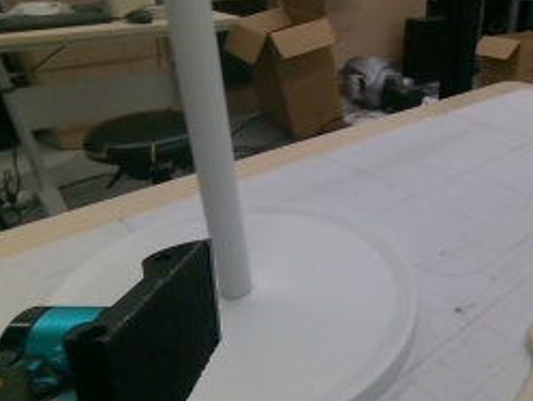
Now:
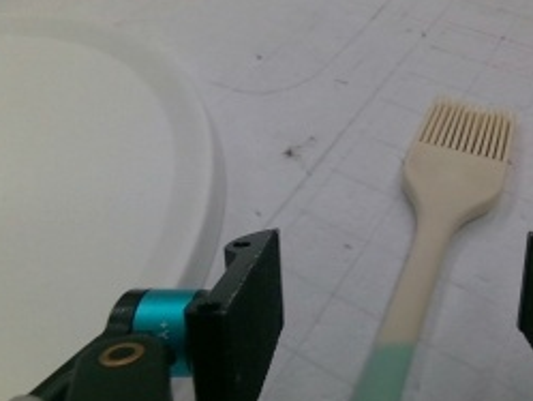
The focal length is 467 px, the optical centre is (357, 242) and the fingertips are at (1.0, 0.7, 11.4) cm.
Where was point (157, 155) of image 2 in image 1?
[384, 294]
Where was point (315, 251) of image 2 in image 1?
[469, 364]
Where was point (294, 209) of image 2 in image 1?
[458, 340]
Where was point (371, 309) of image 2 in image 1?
out of view
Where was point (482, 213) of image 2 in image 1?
out of view
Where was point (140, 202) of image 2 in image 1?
[374, 316]
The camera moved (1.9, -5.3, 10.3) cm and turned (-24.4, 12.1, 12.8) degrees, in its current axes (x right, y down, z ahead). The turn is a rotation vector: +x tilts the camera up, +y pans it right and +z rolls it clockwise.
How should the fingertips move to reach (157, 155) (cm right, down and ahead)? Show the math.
Same point in image 1: (384, 294)
Lens distortion: small
Without the rotation = (384, 294) rotated by (24.4, -12.1, -12.8) degrees = (271, 94)
Parallax in x = 271 − 157 = 114 px
Pixels from centre = 271 − 357 = -86 px
Depth = (focal length × move right − pixels from centre × move ahead) / parallax = (467 × 1.9 − (-86) × 10.3) / 114 = (887.3 − (-885.8)) / 114 = 1773.1 / 114 = 15.6 cm
Right of the camera = (x − centre x) × depth / focal length = (157 − 357) × 15.6 / 467 = -6.7 cm
Down from the camera = (y − centre y) × depth / focal length = (155 − 242) × 15.6 / 467 = -2.9 cm
Offset = (right, down, depth) − fingertips = (-6.7, -2.9, 15.6) − (1.0, 0.7, 11.4) = (-7.7, -3.6, 4.2) cm
Between the fingers? no
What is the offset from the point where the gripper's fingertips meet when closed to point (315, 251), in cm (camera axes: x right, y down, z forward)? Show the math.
Same point in image 1: (469, 364)
Lens distortion: small
Without the rotation = (469, 364) rotated by (24.4, -12.1, -12.8) degrees = (368, 146)
Parallax in y = 146 − 251 = -105 px
Pixels from centre = 146 − 242 = -96 px
Depth = (focal length × move down − pixels from centre × move ahead) / parallax = (467 × (-5.3) − (-96) × 10.3) / (-105) = (-2475.1 − (-988.8)) / (-105) = -1486.3 / (-105) = 14.2 cm
Right of the camera = (x − centre x) × depth / focal length = (315 − 357) × 14.2 / 467 = -1.3 cm
Down from the camera = (y − centre y) × depth / focal length = (251 − 242) × 14.2 / 467 = 0.3 cm
Offset = (right, down, depth) − fingertips = (-1.3, 0.3, 14.2) − (1.0, 0.7, 11.4) = (-2.3, -0.4, 2.8) cm
Between the fingers? no
